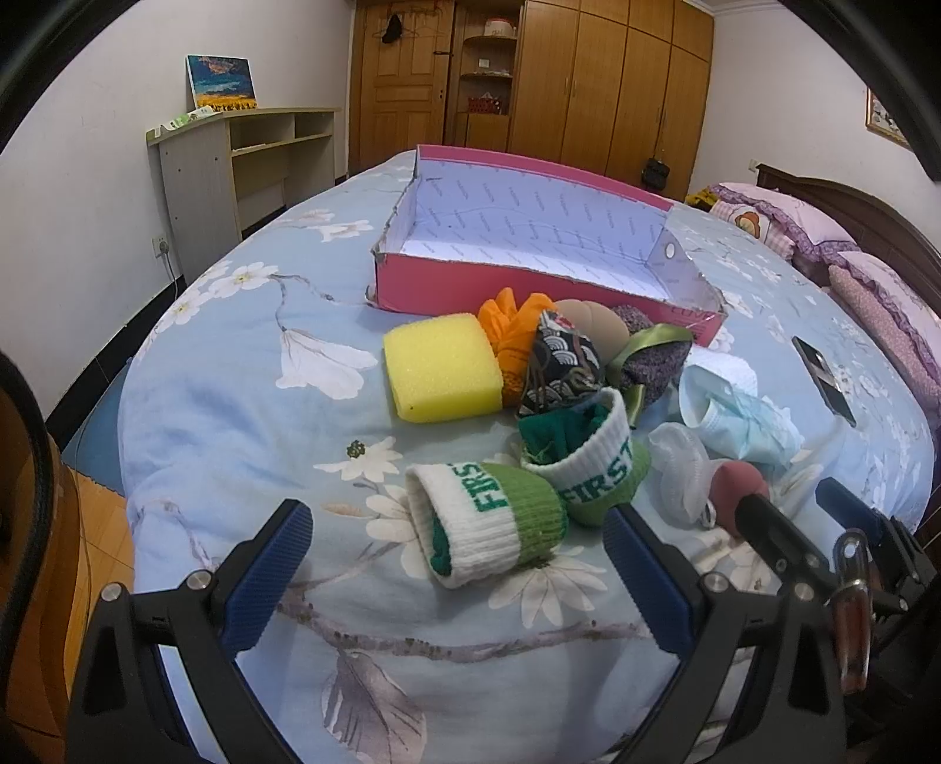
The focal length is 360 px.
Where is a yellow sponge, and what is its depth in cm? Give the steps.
Position in the image: (442, 367)
Endpoints: (389, 378), (495, 359)
Apparent size = sqrt((495 - 389)**2 + (378 - 359)**2) = 108 px
Real size ~ 5.6 cm
Depth = focal length * real size / apparent size = 360 * 5.6 / 108 = 18.7 cm
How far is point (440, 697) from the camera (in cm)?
9.4
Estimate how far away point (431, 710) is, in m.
0.091
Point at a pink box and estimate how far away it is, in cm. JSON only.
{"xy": [478, 224], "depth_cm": 35.3}
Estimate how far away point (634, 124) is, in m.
1.970
